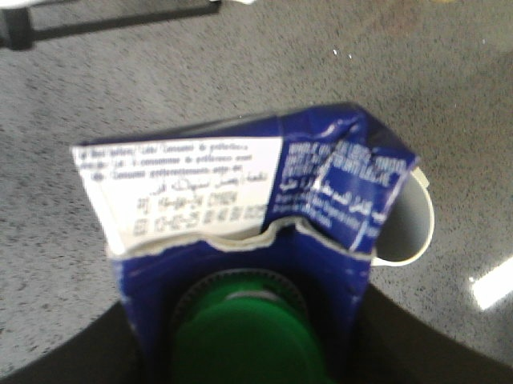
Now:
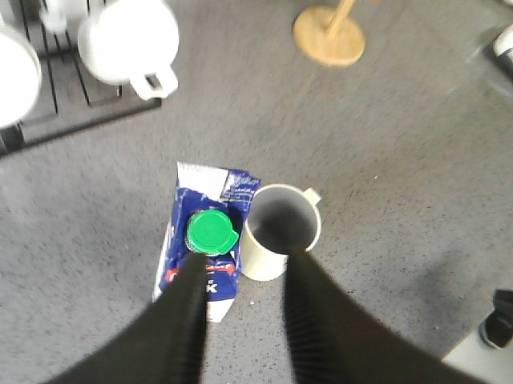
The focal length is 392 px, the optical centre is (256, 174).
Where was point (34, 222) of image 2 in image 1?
[40, 153]
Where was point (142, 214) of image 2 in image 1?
hidden
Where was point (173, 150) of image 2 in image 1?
[229, 77]
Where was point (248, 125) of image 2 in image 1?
[324, 57]
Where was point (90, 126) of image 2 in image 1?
[123, 23]
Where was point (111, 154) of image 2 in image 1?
[149, 69]
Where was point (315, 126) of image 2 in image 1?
[404, 74]
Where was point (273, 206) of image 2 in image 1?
hidden
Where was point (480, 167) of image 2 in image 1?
out of view
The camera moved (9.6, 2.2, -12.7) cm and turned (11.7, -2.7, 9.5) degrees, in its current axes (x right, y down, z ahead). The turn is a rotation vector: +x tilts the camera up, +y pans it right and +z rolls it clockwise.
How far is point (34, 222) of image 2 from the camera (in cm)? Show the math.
Match in image 1: (40, 153)
Lens distortion: small
Corrected for the turn = (40, 153) rotated by (-11.7, 2.7, -9.5) degrees = (66, 267)
Parallax in y = 267 − 222 = 45 px
Pixels from centre = 267 − 174 = 93 px
Depth = (focal length × move down − pixels from centre × move ahead) / parallax = (392 × 2.2 − 93 × (-12.7)) / 45 = (862.4 − (-1181.1)) / 45 = 2043.5 / 45 = 45.4 cm
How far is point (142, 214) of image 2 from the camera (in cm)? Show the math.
Match in image 1: hidden, so can't triangulate
Depth ≈ 48.2 cm
